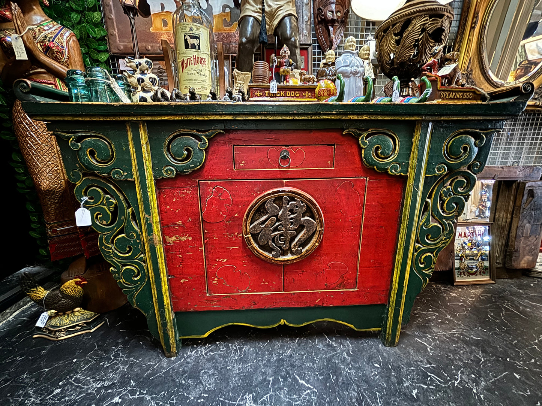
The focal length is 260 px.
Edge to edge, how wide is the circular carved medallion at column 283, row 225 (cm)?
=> 21.6 centimeters, roughly.
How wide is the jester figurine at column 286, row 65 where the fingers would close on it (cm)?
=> That'd be about 4.6 centimeters.
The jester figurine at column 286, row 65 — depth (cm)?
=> The camera is 77.5 centimeters from the jester figurine at column 286, row 65.
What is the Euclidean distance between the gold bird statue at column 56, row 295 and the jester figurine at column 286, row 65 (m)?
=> roughly 1.004 meters
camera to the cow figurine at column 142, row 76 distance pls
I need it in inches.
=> It's 27.9 inches away.
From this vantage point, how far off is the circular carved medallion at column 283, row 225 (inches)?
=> It's roughly 26.7 inches from the lens.
